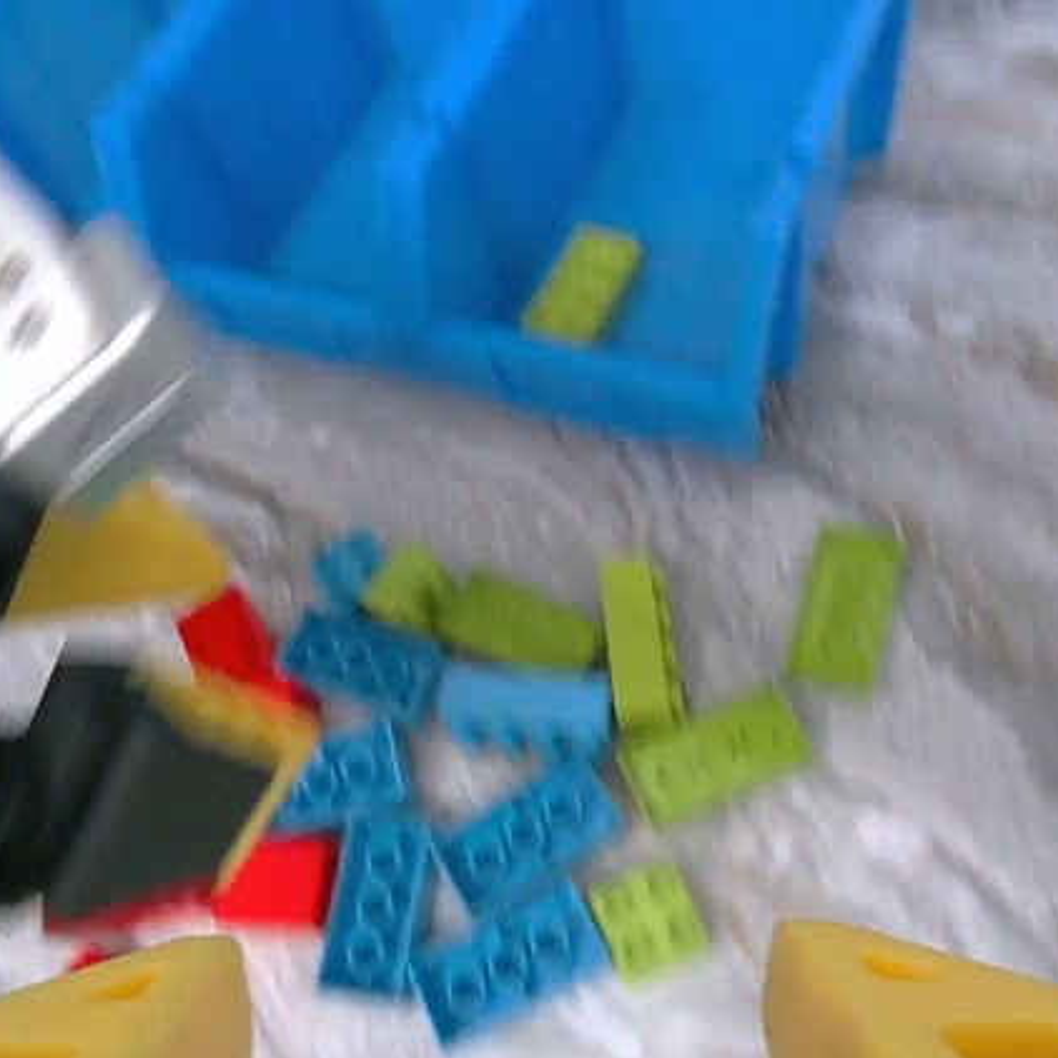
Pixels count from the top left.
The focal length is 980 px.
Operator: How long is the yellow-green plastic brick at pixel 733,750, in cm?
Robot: 6.5 centimetres
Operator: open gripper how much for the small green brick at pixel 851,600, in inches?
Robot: 1.2 inches
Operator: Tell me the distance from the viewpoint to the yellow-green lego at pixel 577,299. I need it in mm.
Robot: 443 millimetres
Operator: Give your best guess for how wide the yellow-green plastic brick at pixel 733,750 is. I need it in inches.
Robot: 1.2 inches
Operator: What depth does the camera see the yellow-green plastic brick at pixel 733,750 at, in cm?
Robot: 35.3 centimetres
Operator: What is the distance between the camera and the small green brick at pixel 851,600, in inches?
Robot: 14.5 inches
